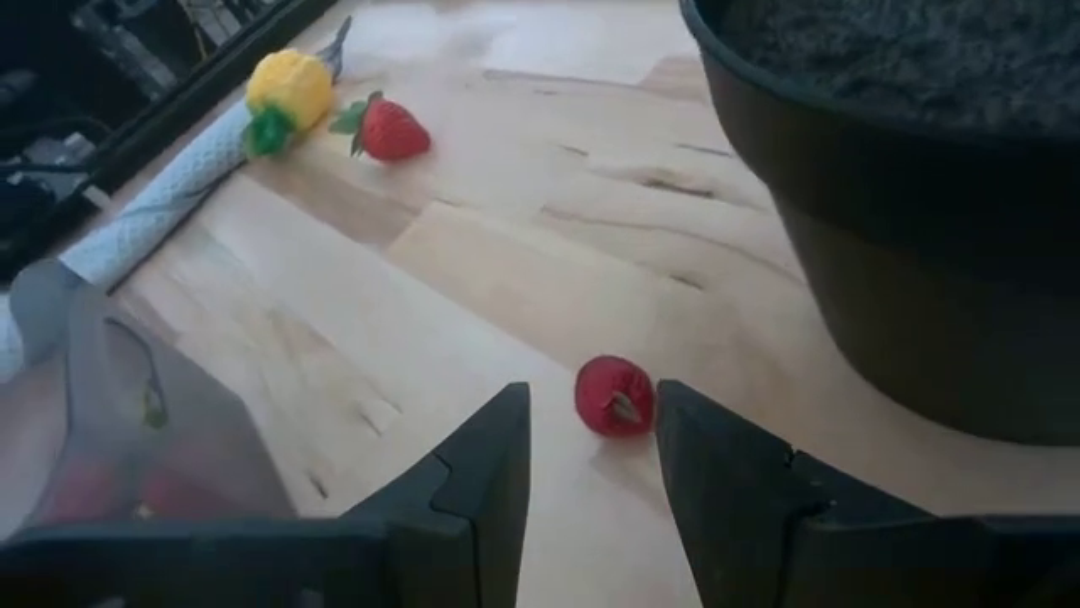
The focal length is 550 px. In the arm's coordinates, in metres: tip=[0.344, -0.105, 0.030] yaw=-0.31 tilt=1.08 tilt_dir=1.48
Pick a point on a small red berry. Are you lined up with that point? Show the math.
Small red berry: pixel (613, 389)
Spot straight below the gripper: (649, 483)
Gap right in the image ≈ -0.004 m
Gap up in the image ≈ 0.022 m
Image right, in the arm's axes = (cos(yaw), sin(yaw)) = (cos(-0.31), sin(-0.31)) = (0.952, -0.305)
Image up, in the arm's axes = (-sin(yaw), cos(yaw)) = (0.305, 0.952)
Move = gap right · image right + gap up · image up = -0.004 · (0.952, -0.305) + 0.022 · (0.305, 0.952) = (0.003, 0.022) m
New position = tip + move = (0.344, -0.105) + (0.003, 0.022) = (0.347, -0.083) m
Distance to move = √(0.003² + 0.022²) = 0.022 m
Lined up (within 0.02 m)? 0.022 ≥ 0.02, so no
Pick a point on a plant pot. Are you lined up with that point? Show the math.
Plant pot: pixel (932, 211)
Spot straight below the gripper: (649, 483)
Gap right in the image ≈ 0.054 m
Gap up in the image ≈ -0.003 m
Image right, in the arm's axes = (cos(yaw), sin(yaw)) = (cos(-0.31), sin(-0.31)) = (0.952, -0.305)
Image up, in the arm's axes = (-sin(yaw), cos(yaw)) = (0.305, 0.952)
Move = gap right · image right + gap up · image up = 0.054 · (0.952, -0.305) + (-0.003) · (0.305, 0.952) = (0.050, -0.019) m
New position = tip + move = (0.344, -0.105) + (0.050, -0.019) = (0.394, -0.124) m
Distance to move = √(0.050² + (-0.019)²) = 0.053 m
Lined up (within 0.02 m)? 0.053 ≥ 0.02, so no
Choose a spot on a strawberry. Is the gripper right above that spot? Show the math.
Strawberry: pixel (392, 135)
Spot straight below the gripper: (649, 483)
Gap right in the image ≈ -0.107 m
Gap up in the image ≈ 0.194 m
Image right, in the arm's axes = (cos(yaw), sin(yaw)) = (cos(-0.31), sin(-0.31)) = (0.952, -0.305)
Image up, in the arm's axes = (-sin(yaw), cos(yaw)) = (0.305, 0.952)
Move = gap right · image right + gap up · image up = -0.107 · (0.952, -0.305) + 0.194 · (0.305, 0.952) = (-0.043, 0.217) m
New position = tip + move = (0.344, -0.105) + (-0.043, 0.217) = (0.301, 0.112) m
Distance to move = √((-0.043)² + 0.217²) = 0.221 m
Lined up (within 0.02 m)? 0.221 ≥ 0.02, so no
